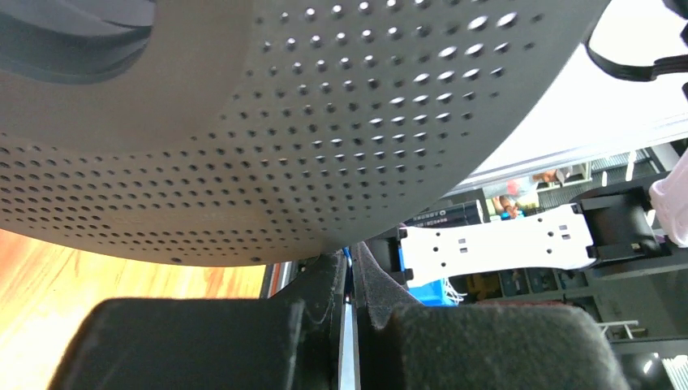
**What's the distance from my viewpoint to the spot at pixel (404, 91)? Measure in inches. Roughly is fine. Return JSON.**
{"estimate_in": 3}

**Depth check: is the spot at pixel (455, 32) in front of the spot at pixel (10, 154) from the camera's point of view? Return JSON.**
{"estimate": true}

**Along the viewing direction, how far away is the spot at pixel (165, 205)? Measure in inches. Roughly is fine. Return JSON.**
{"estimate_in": 4}

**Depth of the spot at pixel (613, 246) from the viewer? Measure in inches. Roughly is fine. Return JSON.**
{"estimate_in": 14}

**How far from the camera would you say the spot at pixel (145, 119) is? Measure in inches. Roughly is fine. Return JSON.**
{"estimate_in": 3}

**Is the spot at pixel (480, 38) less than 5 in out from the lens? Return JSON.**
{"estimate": true}

